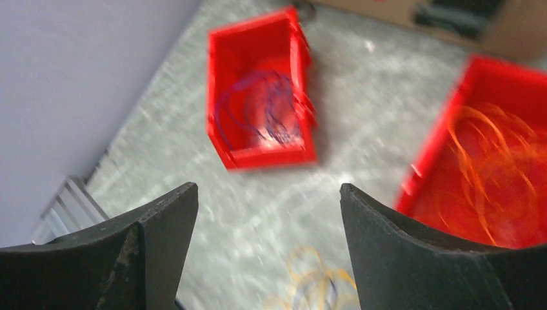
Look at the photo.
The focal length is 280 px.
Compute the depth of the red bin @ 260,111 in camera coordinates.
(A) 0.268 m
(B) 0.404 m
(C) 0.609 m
(B)
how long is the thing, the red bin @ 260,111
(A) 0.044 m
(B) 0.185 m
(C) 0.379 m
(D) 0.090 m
(B)
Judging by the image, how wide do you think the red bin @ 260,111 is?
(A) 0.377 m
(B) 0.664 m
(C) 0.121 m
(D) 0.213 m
(C)
